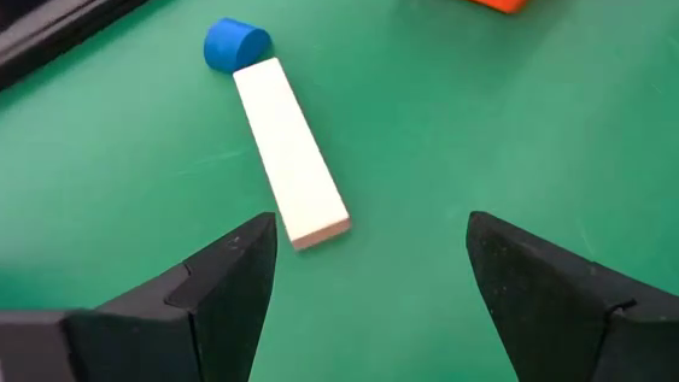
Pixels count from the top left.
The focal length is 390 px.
If you crop this photo a little at a time from the bottom edge, which of the blue cylinder at (235, 43) or the cream bar gets cut off first?
(a) the blue cylinder
(b) the cream bar
b
If a right-to-left scan line sweeps across the photo, does it pass the gripper after or before the blue cylinder at (235, 43)?
(a) before
(b) after
a
